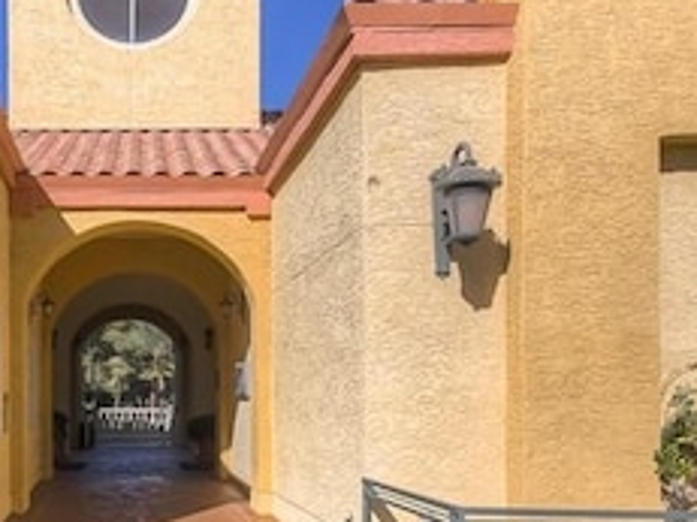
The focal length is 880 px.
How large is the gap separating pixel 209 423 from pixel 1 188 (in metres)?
7.26

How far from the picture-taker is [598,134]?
21.6ft

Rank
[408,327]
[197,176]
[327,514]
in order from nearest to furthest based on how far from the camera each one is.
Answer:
[408,327] < [327,514] < [197,176]

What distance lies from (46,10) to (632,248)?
9815mm

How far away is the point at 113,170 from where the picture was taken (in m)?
9.65

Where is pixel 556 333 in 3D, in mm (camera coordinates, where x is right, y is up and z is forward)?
(1303, -453, 6554)

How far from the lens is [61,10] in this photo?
42.6 feet

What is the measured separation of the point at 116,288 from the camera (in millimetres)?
16635

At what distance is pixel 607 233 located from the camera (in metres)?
6.60

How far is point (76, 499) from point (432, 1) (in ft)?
24.8

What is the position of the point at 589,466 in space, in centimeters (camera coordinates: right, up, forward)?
(150, -133, 665)

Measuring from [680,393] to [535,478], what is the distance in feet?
4.02

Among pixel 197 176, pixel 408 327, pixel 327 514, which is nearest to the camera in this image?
pixel 408 327

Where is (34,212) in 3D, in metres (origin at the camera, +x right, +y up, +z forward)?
(-3.49, 0.52, 9.36)

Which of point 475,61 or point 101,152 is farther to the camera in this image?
point 101,152

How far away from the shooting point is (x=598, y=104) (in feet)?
21.5

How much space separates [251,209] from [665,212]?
14.3ft

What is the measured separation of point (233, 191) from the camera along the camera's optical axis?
9824mm

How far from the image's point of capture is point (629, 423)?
672 cm

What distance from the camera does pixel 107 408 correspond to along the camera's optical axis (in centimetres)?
2861

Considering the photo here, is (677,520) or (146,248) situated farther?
(146,248)

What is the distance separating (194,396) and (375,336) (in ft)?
34.4

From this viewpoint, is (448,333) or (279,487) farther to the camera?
(279,487)
